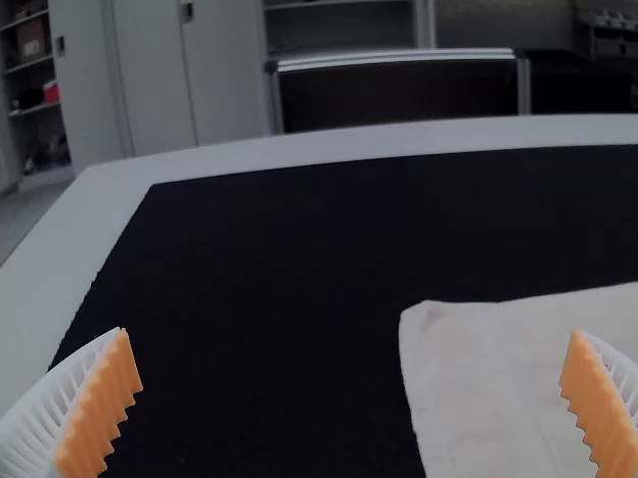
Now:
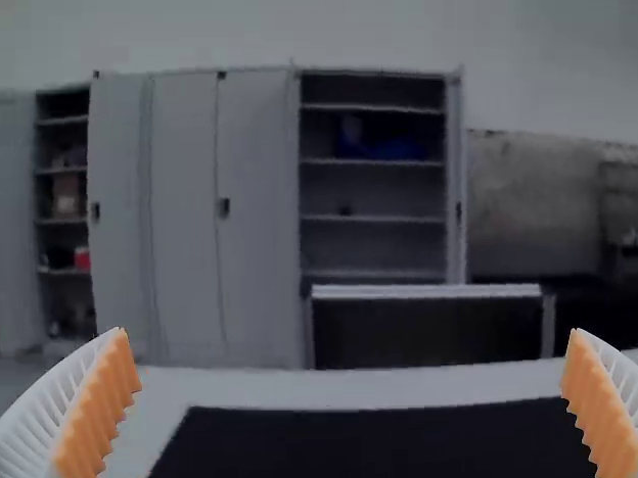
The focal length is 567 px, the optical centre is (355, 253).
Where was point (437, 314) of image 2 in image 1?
[407, 77]
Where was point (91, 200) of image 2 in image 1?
[55, 36]
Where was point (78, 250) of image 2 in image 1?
[46, 85]
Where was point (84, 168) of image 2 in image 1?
[46, 10]
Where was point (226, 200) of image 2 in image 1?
[189, 5]
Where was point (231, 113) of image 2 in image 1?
out of view
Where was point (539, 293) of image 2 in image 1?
[513, 57]
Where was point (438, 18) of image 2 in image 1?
out of view
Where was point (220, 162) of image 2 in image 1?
out of view
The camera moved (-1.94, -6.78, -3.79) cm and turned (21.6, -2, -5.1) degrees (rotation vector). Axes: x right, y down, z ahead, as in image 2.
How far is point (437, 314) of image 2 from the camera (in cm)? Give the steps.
Match in image 1: (407, 77)
Lens distortion: too large to triangulate
Depth ≈ 170.4 cm
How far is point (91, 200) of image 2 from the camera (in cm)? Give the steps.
Match in image 1: (55, 36)
Lens distortion: too large to triangulate
Depth ≈ 311.0 cm
